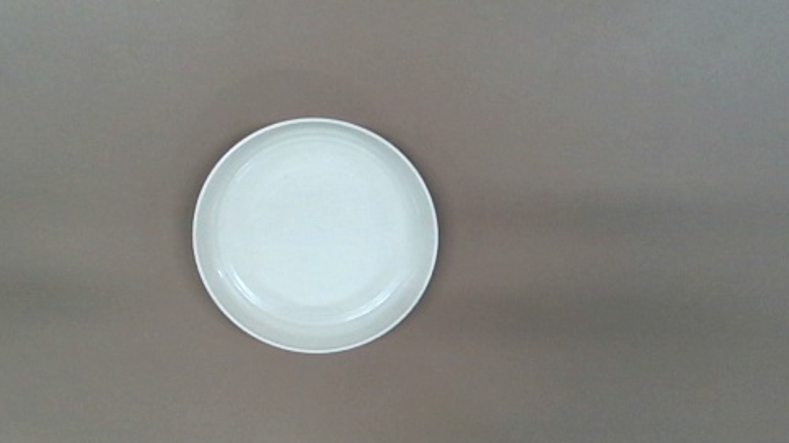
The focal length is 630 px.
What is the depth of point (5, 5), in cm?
47.8
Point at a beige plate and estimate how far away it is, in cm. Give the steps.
Pixel: (317, 233)
Endpoints: (193, 236), (439, 236)
Apparent span = 439 - 193 = 246 px
Actual span ≈ 19.9 cm
Depth = focal length × actual span / apparent span = 630 × 19.9 / 246 = 51.0 cm
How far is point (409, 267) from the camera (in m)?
0.528
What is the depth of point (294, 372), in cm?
57.0
